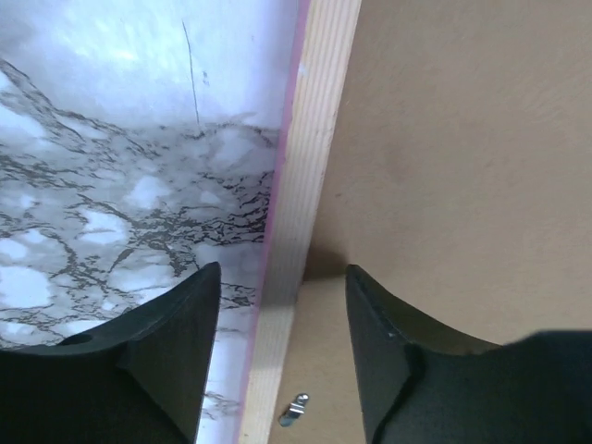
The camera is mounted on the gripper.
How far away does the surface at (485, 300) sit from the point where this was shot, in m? 0.175 m
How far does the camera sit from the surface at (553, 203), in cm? 15.5 cm
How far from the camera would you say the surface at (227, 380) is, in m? 0.187 m
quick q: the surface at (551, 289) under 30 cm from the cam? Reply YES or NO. YES
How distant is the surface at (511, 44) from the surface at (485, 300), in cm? 11.2 cm
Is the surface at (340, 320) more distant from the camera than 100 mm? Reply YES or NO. YES
